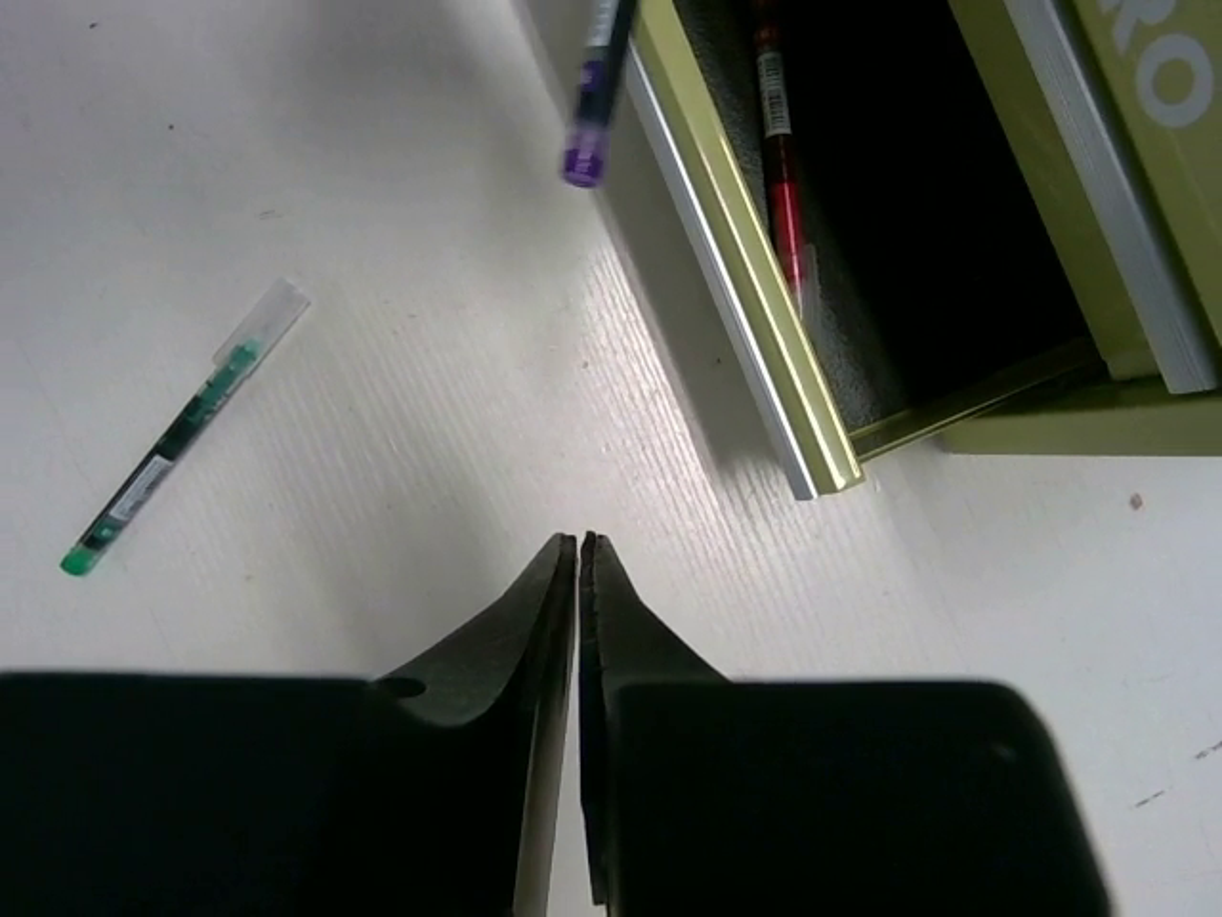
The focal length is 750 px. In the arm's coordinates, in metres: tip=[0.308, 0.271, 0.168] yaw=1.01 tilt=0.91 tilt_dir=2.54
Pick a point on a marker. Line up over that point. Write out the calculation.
Marker: at (281, 304)
Going straight down, the gripper lands at: (576, 517)
Error right in the picture ≈ -0.116 m
Error up in the picture ≈ 0.084 m
Picture right, in the arm's axes = (cos(yaw), sin(yaw)) = (cos(1.01), sin(1.01)) = (0.532, 0.847)
Picture up, in the arm's axes = (-sin(yaw), cos(yaw)) = (-0.847, 0.532)
Move = error right · picture right + error up · picture up = -0.116 · (0.532, 0.847) + 0.084 · (-0.847, 0.532) = (-0.133, -0.054) m
New position = tip + move = (0.308, 0.271) + (-0.133, -0.054) = (0.175, 0.217) m
Distance to move = √((-0.133)² + (-0.054)²) = 0.144 m
Lined up to begin with (within 0.02 m)? 0.144 ≥ 0.02, so no
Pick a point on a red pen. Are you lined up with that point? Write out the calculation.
Red pen: at (774, 104)
Going straight down, the gripper lands at: (576, 517)
Error right in the picture ≈ 0.071 m
Error up in the picture ≈ 0.152 m
Picture right, in the arm's axes = (cos(yaw), sin(yaw)) = (cos(1.01), sin(1.01)) = (0.532, 0.847)
Picture up, in the arm's axes = (-sin(yaw), cos(yaw)) = (-0.847, 0.532)
Move = error right · picture right + error up · picture up = 0.071 · (0.532, 0.847) + 0.152 · (-0.847, 0.532) = (-0.091, 0.141) m
New position = tip + move = (0.308, 0.271) + (-0.091, 0.141) = (0.217, 0.412) m
Distance to move = √((-0.091)² + 0.141²) = 0.168 m
Lined up (within 0.02 m)? 0.168 ≥ 0.02, so no
